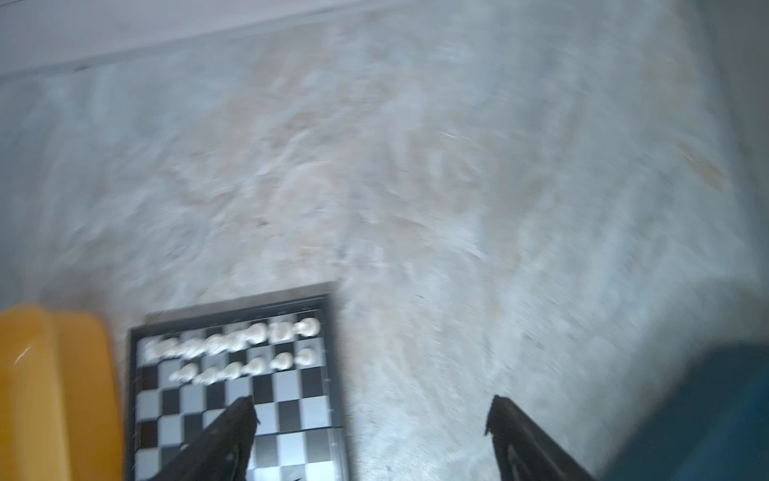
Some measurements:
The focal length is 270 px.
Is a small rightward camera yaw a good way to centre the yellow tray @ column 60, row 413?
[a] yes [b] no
b
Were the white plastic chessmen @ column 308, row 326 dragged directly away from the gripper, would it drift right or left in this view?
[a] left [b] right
a
